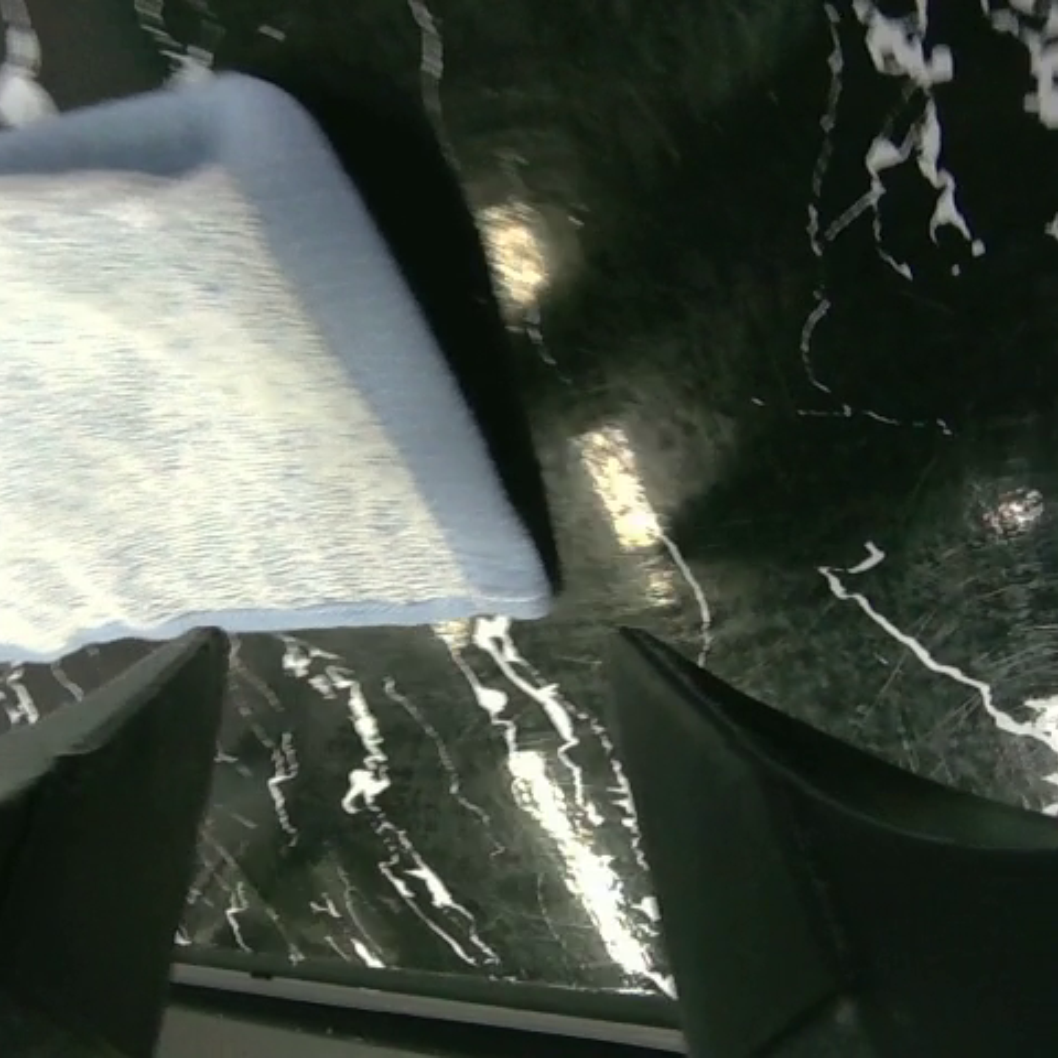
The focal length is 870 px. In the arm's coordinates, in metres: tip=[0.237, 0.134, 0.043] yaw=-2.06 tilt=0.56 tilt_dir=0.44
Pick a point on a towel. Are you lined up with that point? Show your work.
Towel: at (100, 386)
Spot straight below the gripper: (488, 560)
Gap right in the image: about -0.082 m
Gap up in the image: about 0.029 m
Image right, in the arm's axes = (cos(yaw), sin(yaw)) = (cos(-2.06), sin(-2.06)) = (-0.470, -0.883)
Image up, in the arm's axes = (-sin(yaw), cos(yaw)) = (0.883, -0.470)
Move = gap right * image right + gap up * image up = -0.082 * (-0.470, -0.883) + 0.029 * (0.883, -0.470) = (0.064, 0.059) m
Goal = tip + move = (0.237, 0.134) + (0.064, 0.059) = (0.301, 0.193) m
Distance to move = sqrt(0.064^2 + 0.059^2) = 0.087 m
Lined up (within 0.02 m)? 0.087 >= 0.02, so no
